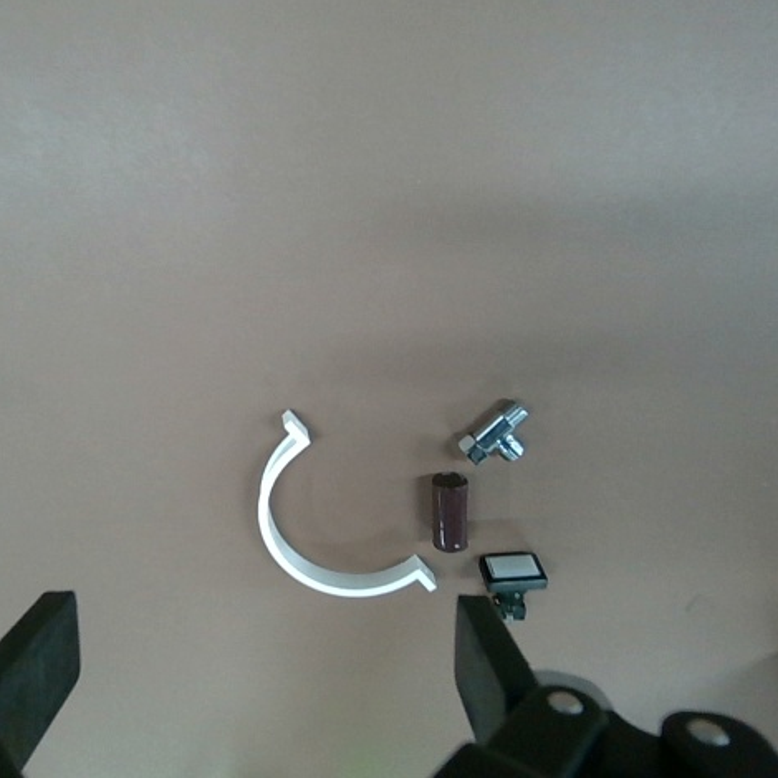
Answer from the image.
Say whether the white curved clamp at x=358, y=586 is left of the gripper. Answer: Nope
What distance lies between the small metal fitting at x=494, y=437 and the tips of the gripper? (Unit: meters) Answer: 0.385 m
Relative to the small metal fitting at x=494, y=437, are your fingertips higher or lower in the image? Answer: Lower
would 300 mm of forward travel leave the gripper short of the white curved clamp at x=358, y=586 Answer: Yep
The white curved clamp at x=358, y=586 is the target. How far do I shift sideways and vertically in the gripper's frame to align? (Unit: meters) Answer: Right 0.055 m / down 0.145 m
